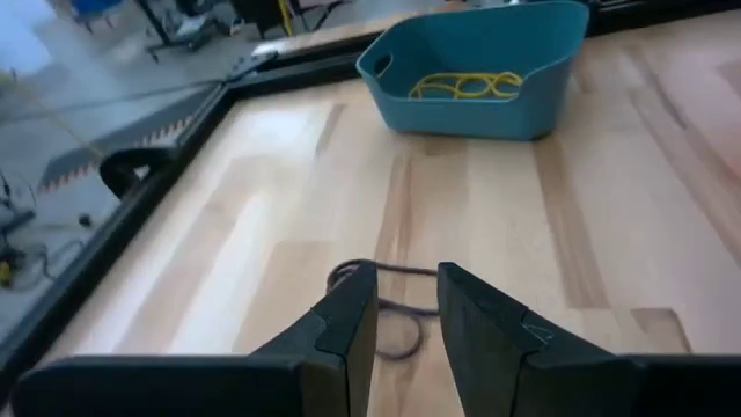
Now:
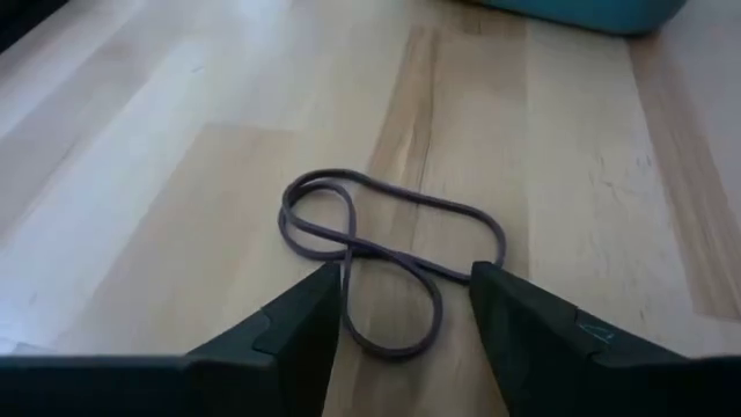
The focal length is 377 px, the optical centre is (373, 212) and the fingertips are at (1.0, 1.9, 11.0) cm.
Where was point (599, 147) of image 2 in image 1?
[512, 218]
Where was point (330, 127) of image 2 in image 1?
[350, 235]
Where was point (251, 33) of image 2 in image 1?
[297, 178]
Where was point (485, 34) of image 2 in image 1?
[441, 154]
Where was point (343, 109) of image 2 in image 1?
[357, 222]
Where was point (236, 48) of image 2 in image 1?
[288, 190]
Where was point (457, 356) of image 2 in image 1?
[432, 360]
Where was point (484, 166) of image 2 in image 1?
[443, 244]
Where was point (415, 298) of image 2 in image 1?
[407, 327]
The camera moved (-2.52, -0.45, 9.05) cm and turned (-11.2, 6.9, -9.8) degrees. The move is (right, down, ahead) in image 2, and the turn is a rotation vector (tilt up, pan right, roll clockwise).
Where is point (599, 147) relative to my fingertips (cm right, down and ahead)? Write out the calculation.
In image 1: (512, 218)
Lens distortion: small
With the camera's turn undone = (512, 218) rotated by (11.2, -6.9, 9.8) degrees = (467, 164)
Parallax in x = 467 - 599 = -132 px
Pixels from centre = 467 - 373 = 94 px
Depth = (focal length * move right - pixels from centre * move ahead) / parallax = (377 * (-2.52) - 94 * 9.05) / (-132) = (-950.04 - 850.7) / (-132) = -1800.74 / (-132) = 13.6 cm
Right of the camera = (x - centre x) * depth / focal length = (599 - 373) * 13.6 / 377 = 8.2 cm
Down from the camera = (y - centre y) * depth / focal length = (147 - 212) * 13.6 / 377 = -2.3 cm
From the fingertips = (right, down, depth) - fingertips = (8.2, -2.3, 13.6) - (1.0, 1.9, 11.0) = (7.2, -4.2, 2.6) cm
If I closed now, would that point be between the fingertips? no
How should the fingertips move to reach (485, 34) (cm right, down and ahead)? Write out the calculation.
In image 1: (441, 154)
Lens distortion: small
With the camera's turn undone = (441, 154) rotated by (11.2, -6.9, 9.8) degrees = (413, 86)
Parallax in x = 413 - 485 = -72 px
Pixels from centre = 413 - 373 = 40 px
Depth = (focal length * move right - pixels from centre * move ahead) / parallax = (377 * (-2.52) - 40 * 9.05) / (-72) = (-950.04 - 362) / (-72) = -1312.04 / (-72) = 18.2 cm
Right of the camera = (x - centre x) * depth / focal length = (485 - 373) * 18.2 / 377 = 5.4 cm
Down from the camera = (y - centre y) * depth / focal length = (34 - 212) * 18.2 / 377 = -8.6 cm
From the fingertips = (right, down, depth) - fingertips = (5.4, -8.6, 18.2) - (1.0, 1.9, 11.0) = (4.4, -10.5, 7.2) cm
If I closed now, would that point be between the fingertips? no
